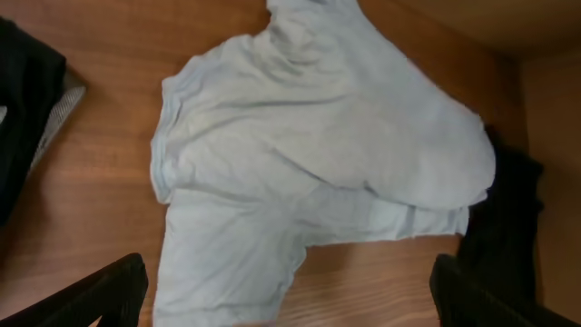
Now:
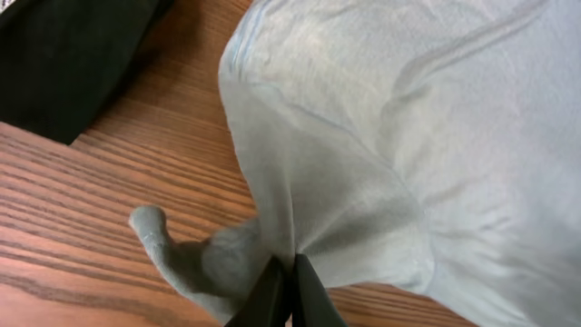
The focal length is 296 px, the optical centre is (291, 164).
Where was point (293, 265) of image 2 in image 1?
on the gripper
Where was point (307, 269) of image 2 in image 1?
on the gripper
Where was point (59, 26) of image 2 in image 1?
out of view
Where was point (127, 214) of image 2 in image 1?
out of view
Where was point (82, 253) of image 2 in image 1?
out of view
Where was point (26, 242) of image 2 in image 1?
out of view
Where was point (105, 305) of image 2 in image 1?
out of view
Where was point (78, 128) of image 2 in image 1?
out of view
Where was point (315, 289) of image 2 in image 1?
on the gripper
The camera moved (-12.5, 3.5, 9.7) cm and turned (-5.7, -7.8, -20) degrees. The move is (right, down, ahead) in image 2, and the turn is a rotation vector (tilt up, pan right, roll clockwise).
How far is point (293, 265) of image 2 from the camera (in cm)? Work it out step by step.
Match in image 1: it moves with the camera, so can't triangulate
Estimated depth ≈ 8.3 cm
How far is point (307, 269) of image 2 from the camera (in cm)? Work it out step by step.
Match in image 1: it moves with the camera, so can't triangulate
Estimated depth ≈ 8.1 cm
